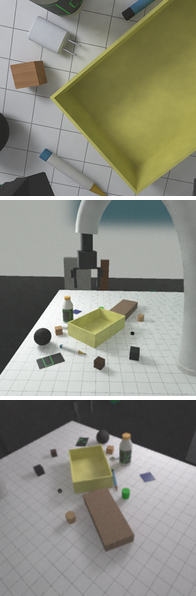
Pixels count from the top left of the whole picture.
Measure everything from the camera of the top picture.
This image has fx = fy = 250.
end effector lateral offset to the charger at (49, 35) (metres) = left by 0.091
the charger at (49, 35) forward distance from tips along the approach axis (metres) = 0.198
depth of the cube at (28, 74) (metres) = 0.291
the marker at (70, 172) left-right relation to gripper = left
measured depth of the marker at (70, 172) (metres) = 0.328
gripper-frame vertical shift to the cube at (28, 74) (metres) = up by 0.041
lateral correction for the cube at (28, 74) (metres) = left by 0.114
